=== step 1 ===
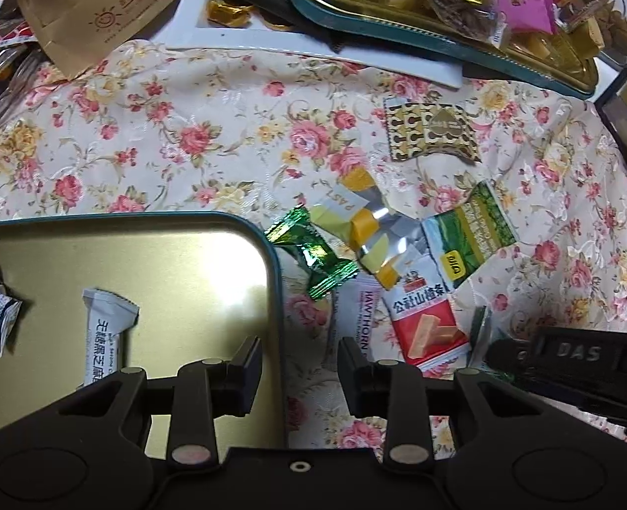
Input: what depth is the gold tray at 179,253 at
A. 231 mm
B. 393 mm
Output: A
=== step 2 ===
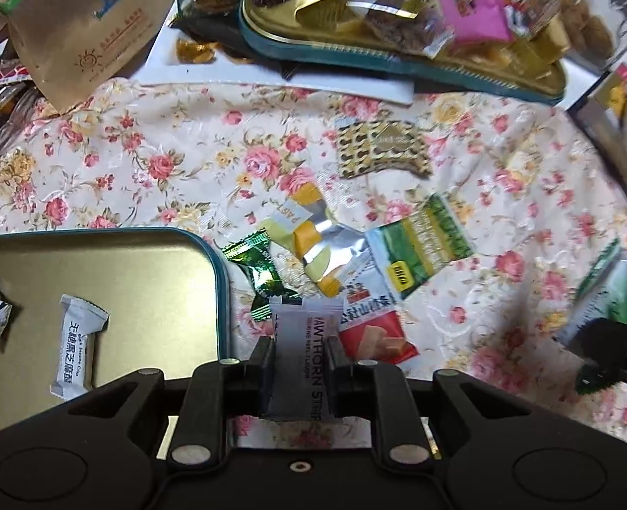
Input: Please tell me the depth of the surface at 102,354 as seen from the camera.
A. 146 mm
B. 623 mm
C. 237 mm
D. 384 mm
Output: C
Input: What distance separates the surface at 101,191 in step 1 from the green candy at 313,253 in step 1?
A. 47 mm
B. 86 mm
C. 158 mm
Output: C
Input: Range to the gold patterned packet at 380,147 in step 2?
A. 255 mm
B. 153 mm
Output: A
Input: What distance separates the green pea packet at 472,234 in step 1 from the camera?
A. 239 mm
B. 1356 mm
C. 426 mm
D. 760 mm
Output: A
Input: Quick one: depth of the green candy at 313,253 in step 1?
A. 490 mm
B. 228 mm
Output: B
